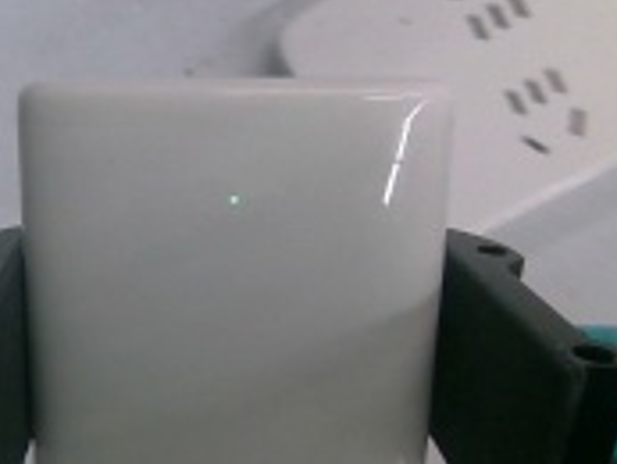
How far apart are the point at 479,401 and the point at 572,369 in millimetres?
18

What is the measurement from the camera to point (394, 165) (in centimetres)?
9.1

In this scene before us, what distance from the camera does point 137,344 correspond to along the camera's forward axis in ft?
0.30

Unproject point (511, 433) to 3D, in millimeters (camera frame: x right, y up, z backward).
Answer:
(21, -21, -86)

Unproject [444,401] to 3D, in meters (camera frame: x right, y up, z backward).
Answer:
(0.017, -0.022, -0.102)

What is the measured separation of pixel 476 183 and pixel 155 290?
0.17 meters

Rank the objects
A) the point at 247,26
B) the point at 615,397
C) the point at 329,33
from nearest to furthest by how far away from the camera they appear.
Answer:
the point at 615,397 → the point at 329,33 → the point at 247,26

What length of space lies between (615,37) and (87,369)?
209 mm

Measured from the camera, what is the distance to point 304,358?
0.306 feet

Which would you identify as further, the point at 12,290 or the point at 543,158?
the point at 543,158

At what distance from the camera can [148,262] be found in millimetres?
90

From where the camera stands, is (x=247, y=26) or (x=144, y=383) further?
(x=247, y=26)

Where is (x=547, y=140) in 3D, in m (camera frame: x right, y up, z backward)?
(0.070, 0.027, -0.252)

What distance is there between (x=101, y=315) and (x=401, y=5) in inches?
6.99

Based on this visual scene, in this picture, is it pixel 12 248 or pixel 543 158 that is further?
pixel 543 158

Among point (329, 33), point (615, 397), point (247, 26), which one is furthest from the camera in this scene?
point (247, 26)

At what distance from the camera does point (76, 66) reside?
0.26 m

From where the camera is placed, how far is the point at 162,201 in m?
0.09

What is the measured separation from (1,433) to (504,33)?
0.20 metres

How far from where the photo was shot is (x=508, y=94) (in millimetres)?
249

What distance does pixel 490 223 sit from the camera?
0.25m

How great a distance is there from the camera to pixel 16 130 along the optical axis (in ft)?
0.86
